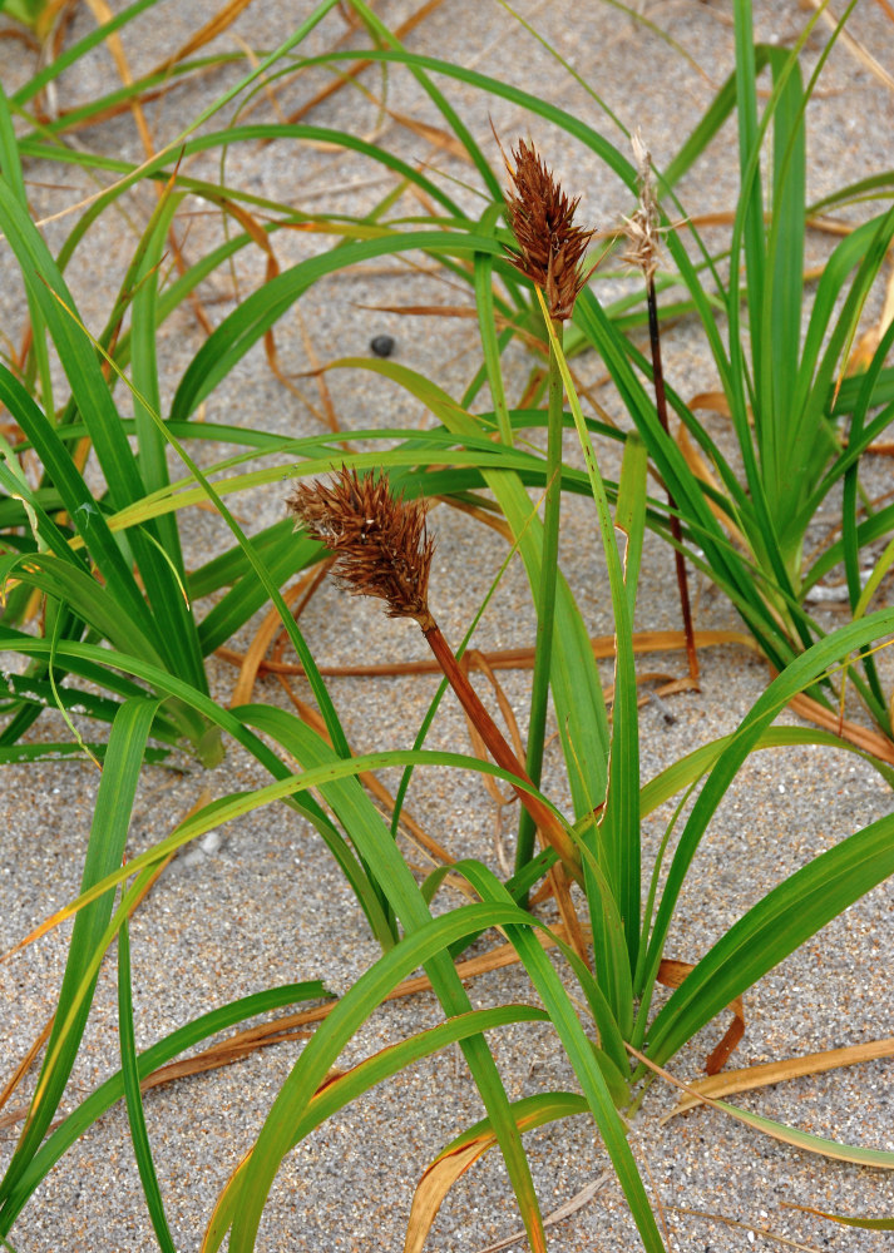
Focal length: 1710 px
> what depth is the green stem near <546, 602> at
43.6 centimetres
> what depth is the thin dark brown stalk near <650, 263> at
49.1 centimetres
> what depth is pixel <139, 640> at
54.1 centimetres
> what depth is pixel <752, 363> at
59.4 centimetres
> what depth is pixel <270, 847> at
58.1 centimetres
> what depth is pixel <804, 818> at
56.6 centimetres
